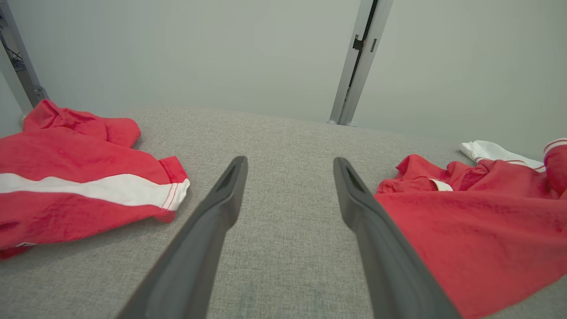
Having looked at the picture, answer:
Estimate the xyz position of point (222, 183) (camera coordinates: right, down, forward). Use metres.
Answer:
(-0.024, 0.012, 0.085)

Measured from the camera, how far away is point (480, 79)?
0.633m

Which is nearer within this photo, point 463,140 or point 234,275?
point 234,275

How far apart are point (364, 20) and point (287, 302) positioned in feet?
2.140

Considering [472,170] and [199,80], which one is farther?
[199,80]

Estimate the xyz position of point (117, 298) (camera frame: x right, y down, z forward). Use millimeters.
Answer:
(-113, 100, 141)

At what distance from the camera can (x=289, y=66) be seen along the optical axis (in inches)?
25.00

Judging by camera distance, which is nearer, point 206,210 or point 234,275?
point 206,210

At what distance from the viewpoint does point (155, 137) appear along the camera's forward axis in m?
0.299

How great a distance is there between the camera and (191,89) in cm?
68.4

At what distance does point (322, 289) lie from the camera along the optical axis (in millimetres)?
161

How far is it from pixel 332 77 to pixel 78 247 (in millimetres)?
652

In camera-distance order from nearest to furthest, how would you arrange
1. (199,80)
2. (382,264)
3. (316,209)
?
(382,264) → (316,209) → (199,80)

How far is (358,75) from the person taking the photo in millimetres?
648

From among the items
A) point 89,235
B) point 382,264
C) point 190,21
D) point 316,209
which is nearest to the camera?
point 382,264

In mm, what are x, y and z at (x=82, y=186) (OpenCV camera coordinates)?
(-161, 28, 167)

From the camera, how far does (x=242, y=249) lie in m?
0.179

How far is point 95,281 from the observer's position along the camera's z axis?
0.146 m

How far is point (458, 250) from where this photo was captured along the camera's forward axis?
168 millimetres

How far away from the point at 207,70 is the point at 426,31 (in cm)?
62.7

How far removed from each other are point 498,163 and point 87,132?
50.8 centimetres

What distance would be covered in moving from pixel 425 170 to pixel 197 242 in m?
0.260

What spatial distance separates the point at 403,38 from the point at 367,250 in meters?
0.691
